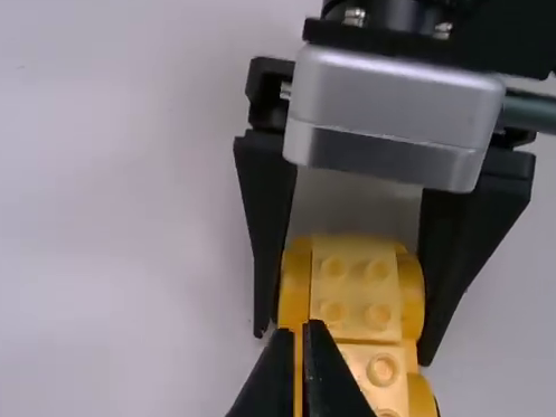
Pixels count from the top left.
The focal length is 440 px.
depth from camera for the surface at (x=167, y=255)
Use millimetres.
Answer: 209
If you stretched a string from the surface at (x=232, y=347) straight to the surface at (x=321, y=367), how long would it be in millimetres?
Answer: 121
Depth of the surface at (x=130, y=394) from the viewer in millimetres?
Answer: 178
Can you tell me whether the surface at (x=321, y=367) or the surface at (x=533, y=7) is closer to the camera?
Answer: surface at (x=321, y=367)
